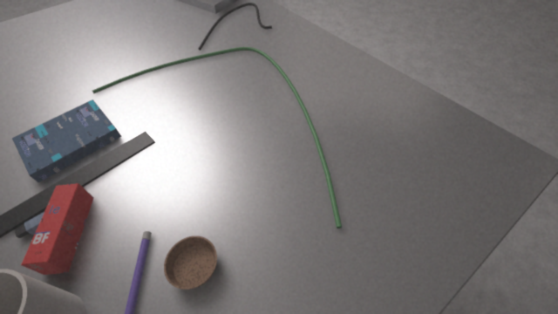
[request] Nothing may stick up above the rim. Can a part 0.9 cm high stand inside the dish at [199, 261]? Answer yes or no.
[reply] yes
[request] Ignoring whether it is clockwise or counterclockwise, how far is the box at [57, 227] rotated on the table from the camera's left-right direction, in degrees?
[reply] 84
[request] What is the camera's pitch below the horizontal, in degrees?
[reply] 52
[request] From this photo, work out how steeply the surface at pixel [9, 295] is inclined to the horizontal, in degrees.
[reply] 90
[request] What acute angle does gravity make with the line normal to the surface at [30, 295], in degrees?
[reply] 88
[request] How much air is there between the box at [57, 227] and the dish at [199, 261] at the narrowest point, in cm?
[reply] 11.2
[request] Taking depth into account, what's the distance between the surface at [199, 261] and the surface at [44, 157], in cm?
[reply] 27.3
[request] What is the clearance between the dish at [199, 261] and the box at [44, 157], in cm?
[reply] 21.6
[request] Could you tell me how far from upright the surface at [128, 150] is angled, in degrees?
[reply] 89
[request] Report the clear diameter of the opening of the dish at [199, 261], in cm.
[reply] 5.2
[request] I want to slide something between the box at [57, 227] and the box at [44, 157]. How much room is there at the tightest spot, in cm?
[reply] 6.1
